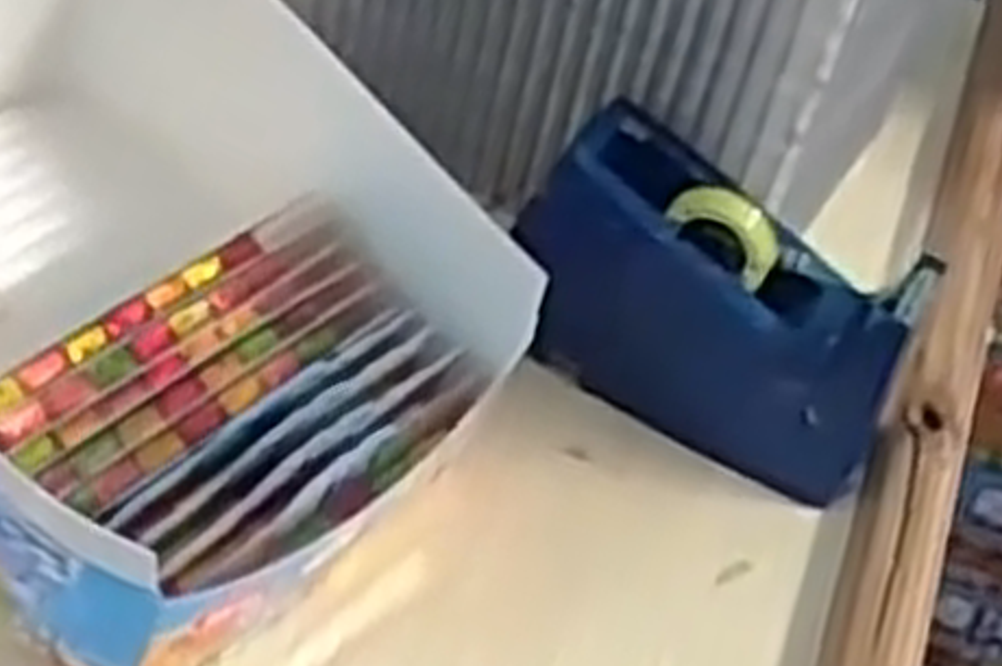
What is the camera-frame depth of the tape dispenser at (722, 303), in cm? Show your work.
Edge pixels: (521, 209), (888, 400)
Real size across the line of sight ≈ 14.1 cm
Size in pixels = √((888 - 521)² + (400 - 209)²) = 414 px
Focal length ≈ 1740 px
Depth = focal length × real size / size in pixels = 1740 × 14.1 / 414 = 59.3 cm
